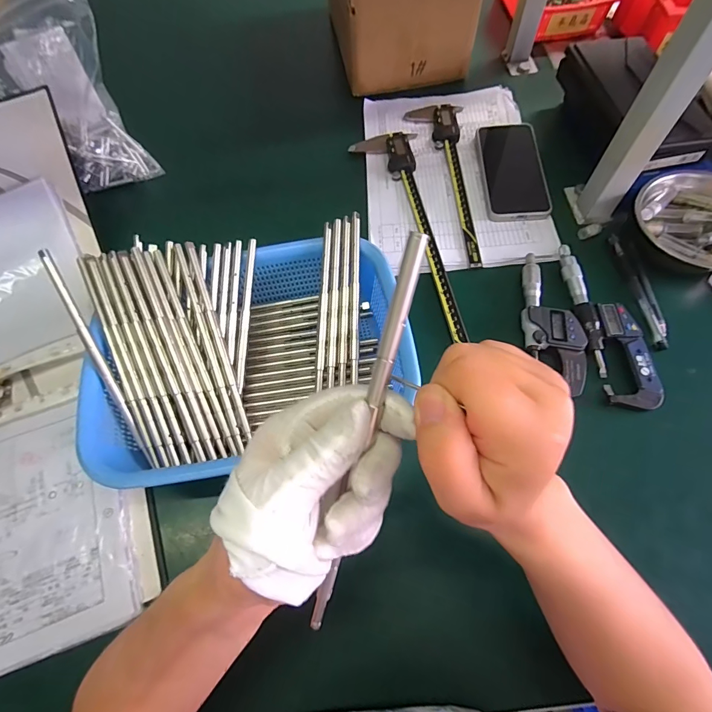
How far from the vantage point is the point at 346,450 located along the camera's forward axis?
0.545ft

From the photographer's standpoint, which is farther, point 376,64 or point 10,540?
point 376,64

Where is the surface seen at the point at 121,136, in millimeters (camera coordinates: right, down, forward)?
(-310, -290, 524)

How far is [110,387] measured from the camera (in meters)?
0.356

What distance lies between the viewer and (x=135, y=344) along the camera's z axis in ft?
1.187

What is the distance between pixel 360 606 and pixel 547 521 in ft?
0.657

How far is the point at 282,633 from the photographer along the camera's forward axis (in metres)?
0.316

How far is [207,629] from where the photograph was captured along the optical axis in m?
0.184

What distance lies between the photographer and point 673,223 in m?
0.425

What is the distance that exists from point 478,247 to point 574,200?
0.453 feet

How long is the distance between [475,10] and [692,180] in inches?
13.23

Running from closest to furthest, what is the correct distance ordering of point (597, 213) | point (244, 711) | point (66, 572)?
point (244, 711) → point (66, 572) → point (597, 213)

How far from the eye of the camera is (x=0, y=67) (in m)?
0.491

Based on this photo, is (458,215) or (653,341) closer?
(653,341)

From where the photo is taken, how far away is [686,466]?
0.337 meters

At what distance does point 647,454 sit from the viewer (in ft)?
1.142

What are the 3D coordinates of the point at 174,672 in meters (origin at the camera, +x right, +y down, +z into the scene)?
(-0.096, 0.168, 0.210)

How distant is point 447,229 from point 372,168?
0.139 m

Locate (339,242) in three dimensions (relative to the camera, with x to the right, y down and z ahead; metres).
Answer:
(-0.016, -0.111, 0.387)

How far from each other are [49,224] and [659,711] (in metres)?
0.680

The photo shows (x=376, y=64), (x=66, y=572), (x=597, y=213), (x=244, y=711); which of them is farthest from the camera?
(x=376, y=64)

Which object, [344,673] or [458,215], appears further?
[458,215]

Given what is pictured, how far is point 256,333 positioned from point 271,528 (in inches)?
11.63
